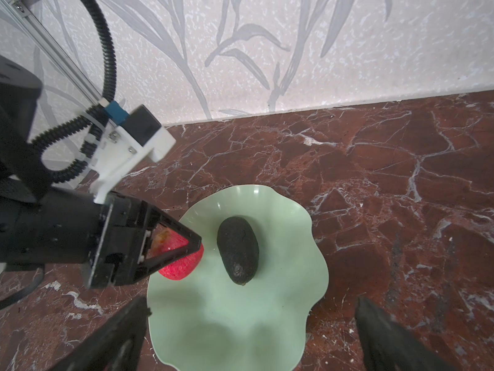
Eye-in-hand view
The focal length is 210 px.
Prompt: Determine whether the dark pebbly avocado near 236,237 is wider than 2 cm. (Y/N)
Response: Y

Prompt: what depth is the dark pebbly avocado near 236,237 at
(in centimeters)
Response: Approx. 28.4 cm

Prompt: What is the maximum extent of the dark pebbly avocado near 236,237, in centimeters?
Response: Approx. 8.6 cm

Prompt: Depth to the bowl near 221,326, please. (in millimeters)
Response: Approx. 270 mm

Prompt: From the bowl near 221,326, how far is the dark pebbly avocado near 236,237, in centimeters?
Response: Approx. 10.6 cm

